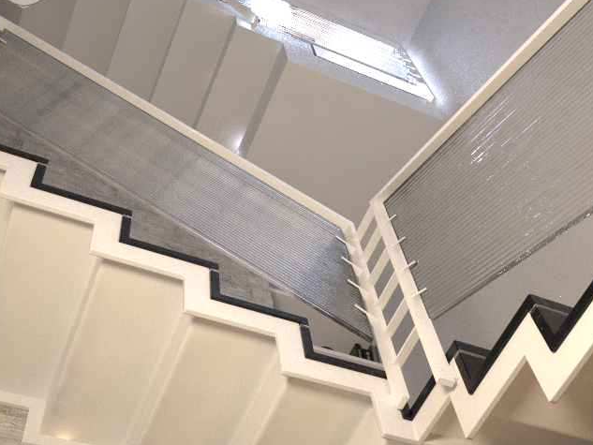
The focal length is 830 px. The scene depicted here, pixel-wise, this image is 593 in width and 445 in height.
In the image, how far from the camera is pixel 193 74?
5181mm

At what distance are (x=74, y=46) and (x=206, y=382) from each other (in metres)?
3.36

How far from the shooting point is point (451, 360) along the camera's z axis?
2301 millimetres

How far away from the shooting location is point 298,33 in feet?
16.7

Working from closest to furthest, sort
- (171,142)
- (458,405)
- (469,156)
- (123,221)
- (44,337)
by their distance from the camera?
(458,405), (469,156), (123,221), (44,337), (171,142)

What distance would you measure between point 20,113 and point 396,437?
169 centimetres

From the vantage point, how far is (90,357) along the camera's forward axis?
2758 millimetres

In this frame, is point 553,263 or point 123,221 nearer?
point 123,221

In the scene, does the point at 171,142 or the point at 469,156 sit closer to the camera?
the point at 469,156

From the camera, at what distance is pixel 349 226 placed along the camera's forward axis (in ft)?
10.6

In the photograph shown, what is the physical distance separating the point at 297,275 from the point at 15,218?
0.91 meters

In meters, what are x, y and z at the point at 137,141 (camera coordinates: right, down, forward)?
(-0.59, -0.30, 3.11)

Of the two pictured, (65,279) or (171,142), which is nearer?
(65,279)

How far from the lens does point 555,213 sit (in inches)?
76.9

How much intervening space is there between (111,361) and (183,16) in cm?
279

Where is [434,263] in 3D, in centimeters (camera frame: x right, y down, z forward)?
(41, 12, 246)

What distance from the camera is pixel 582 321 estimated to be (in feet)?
5.96

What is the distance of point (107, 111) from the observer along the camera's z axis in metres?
3.23

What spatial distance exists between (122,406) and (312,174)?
2512 mm

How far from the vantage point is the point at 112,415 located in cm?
289

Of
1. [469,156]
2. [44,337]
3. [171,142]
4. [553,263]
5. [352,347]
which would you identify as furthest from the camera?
[352,347]

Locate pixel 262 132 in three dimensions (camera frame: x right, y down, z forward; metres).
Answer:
(-0.20, -0.53, 4.93)

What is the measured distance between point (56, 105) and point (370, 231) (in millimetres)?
2683
